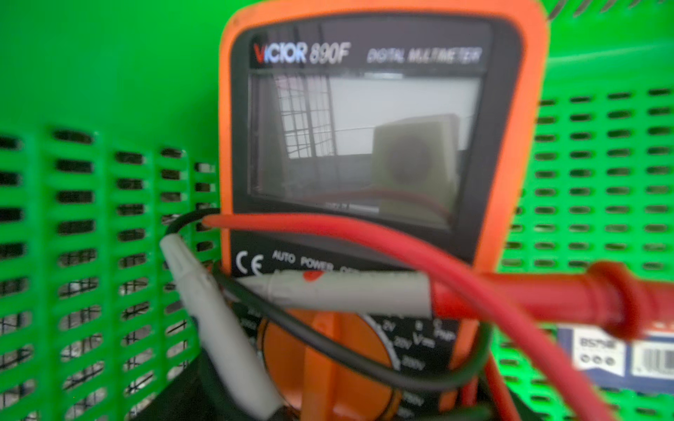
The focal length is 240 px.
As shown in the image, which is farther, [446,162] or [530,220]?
[530,220]

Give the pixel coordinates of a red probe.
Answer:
[568, 295]

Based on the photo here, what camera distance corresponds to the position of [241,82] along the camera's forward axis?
0.210 feet

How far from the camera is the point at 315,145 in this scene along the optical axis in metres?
0.06

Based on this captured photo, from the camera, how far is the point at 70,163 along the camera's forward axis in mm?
78

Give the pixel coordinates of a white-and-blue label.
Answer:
(620, 355)

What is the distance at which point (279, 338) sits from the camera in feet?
0.23

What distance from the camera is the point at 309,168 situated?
0.204ft

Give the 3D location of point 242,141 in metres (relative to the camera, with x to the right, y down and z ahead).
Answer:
(-0.026, -0.018, 0.066)

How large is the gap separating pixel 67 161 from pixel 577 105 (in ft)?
0.68

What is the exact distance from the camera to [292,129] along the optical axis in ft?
0.20

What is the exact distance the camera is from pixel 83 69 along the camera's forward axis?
72mm

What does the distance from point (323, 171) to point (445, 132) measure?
3.0cm

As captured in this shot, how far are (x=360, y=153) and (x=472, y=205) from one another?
0.090ft

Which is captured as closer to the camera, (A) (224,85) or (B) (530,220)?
(A) (224,85)

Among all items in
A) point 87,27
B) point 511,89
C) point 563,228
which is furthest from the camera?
point 563,228

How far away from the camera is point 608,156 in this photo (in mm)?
109

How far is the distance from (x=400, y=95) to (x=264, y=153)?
37mm

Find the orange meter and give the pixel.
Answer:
[380, 142]

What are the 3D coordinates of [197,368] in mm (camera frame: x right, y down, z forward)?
(-38, 41, 66)
